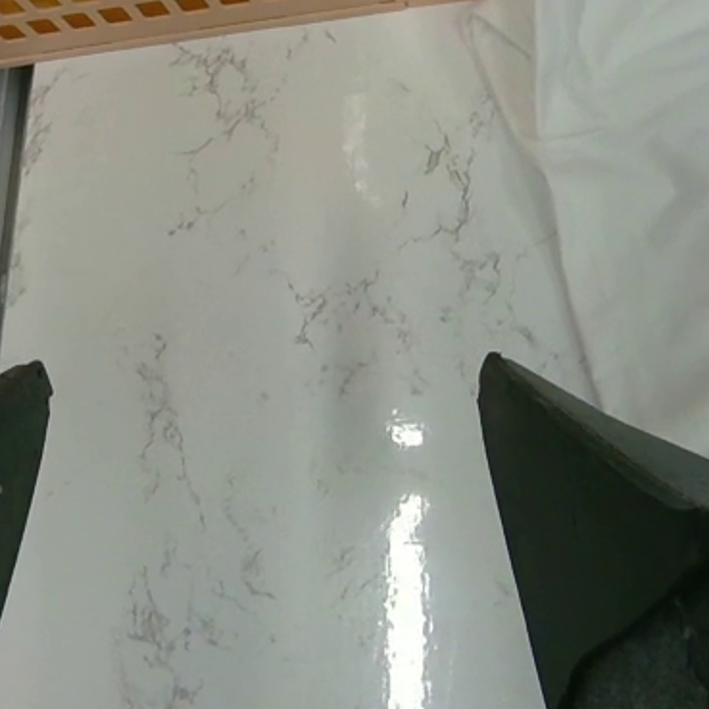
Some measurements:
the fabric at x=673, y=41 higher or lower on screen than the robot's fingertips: Higher
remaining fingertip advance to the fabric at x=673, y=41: 199mm
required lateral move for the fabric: Right
